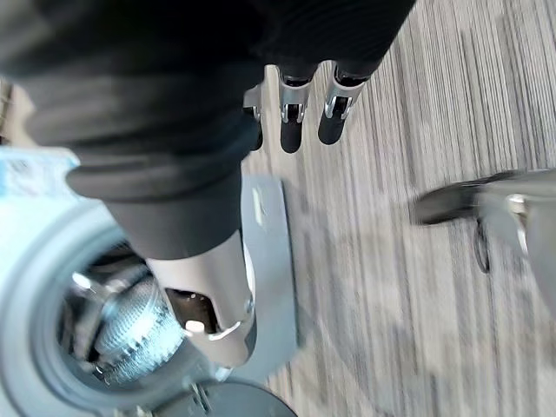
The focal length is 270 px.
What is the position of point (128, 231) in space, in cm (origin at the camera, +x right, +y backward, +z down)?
(-3.8, -7.6, 0.3)

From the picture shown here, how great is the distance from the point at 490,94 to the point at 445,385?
60.5 cm

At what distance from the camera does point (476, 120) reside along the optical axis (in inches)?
21.12

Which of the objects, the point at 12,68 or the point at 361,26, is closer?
the point at 12,68

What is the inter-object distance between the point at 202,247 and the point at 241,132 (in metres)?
0.03

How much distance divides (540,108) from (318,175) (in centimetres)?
45.2

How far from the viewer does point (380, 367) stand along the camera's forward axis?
0.69 meters

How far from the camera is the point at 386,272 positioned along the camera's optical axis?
663 millimetres

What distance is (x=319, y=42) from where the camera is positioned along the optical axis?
0.07 meters

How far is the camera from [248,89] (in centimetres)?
6.9

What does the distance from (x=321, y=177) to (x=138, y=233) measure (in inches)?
28.58

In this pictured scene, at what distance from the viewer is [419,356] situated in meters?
0.63

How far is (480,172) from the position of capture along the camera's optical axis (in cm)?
53.5

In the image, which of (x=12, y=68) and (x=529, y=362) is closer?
(x=12, y=68)

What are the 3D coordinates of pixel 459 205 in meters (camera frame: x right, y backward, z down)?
(0.379, -0.540, -0.030)

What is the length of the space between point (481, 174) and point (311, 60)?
2.005 ft

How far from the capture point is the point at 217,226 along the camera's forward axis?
0.07 meters

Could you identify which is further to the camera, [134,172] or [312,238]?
[312,238]

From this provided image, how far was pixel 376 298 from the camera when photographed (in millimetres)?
681

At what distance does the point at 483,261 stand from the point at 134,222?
0.66 m

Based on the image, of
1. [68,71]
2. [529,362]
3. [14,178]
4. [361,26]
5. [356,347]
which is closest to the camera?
[68,71]

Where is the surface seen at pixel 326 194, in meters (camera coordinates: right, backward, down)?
(0.166, -0.755, -0.074)

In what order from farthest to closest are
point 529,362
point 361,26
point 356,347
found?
point 356,347, point 529,362, point 361,26
